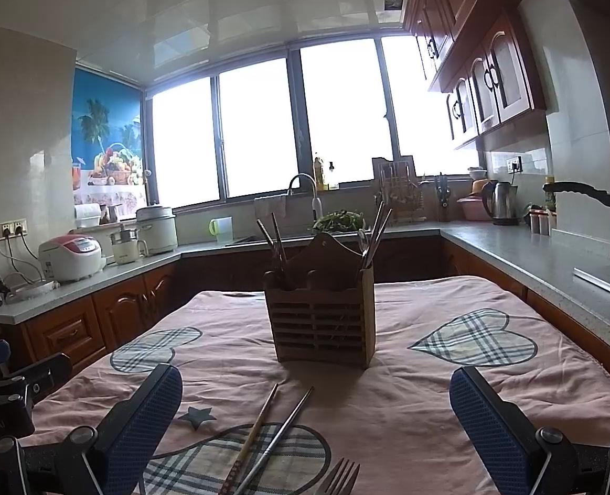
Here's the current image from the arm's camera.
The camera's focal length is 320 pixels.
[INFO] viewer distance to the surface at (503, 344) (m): 0.39
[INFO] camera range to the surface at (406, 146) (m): 2.18
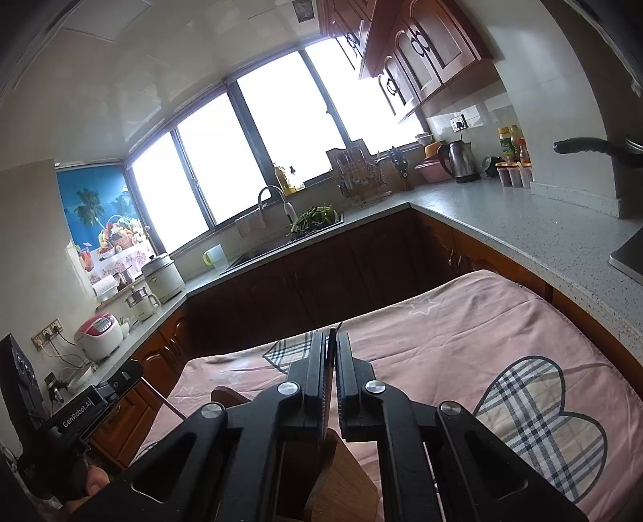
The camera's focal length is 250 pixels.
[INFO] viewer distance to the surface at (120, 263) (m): 1.55
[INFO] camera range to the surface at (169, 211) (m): 1.98
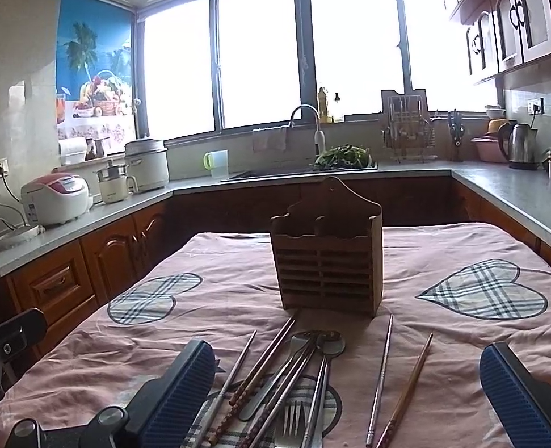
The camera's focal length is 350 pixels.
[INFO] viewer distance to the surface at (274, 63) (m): 2.28
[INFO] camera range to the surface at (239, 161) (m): 2.29
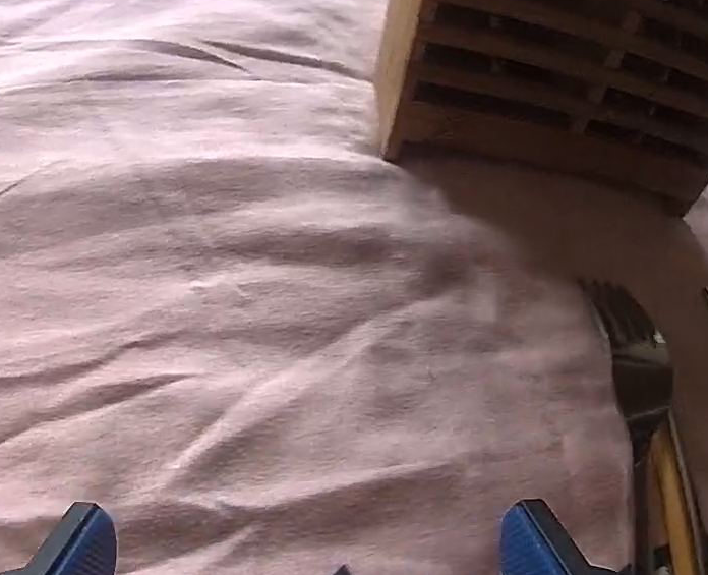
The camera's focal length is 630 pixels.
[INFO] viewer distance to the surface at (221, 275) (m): 0.17
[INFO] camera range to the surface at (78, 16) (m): 0.25
